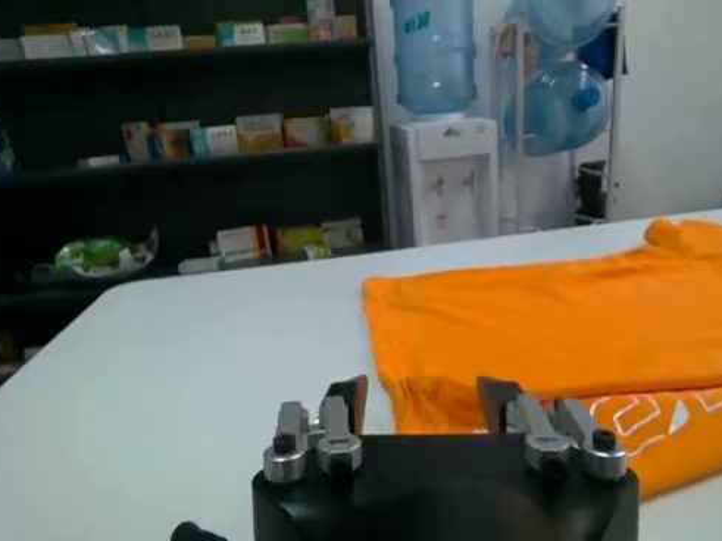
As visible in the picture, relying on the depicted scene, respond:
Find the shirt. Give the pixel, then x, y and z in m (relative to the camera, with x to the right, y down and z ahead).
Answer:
(622, 315), at (0.223, 0.038, 0.394)

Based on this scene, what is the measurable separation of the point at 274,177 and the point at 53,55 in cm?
72.1

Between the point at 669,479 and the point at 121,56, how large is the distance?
1.67 meters

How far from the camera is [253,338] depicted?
1.431 ft

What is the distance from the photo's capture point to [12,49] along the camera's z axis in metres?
1.55

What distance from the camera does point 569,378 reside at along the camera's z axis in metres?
0.32

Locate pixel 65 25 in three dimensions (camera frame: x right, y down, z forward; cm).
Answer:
(-86.9, -72.3, 151.4)

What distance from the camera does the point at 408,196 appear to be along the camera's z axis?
61.76 inches

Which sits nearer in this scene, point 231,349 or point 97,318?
point 231,349

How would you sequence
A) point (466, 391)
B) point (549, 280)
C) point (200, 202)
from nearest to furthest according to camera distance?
1. point (466, 391)
2. point (549, 280)
3. point (200, 202)

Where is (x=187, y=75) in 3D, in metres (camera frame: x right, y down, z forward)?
(-0.579, -0.654, 1.688)

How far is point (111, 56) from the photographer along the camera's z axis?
147.3 cm

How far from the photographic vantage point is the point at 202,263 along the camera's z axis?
5.604 ft

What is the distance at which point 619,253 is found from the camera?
0.52m

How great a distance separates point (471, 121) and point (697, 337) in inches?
48.92

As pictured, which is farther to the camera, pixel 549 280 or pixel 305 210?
pixel 305 210

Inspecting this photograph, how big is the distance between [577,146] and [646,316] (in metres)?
1.31

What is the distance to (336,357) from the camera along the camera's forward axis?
38.8 centimetres
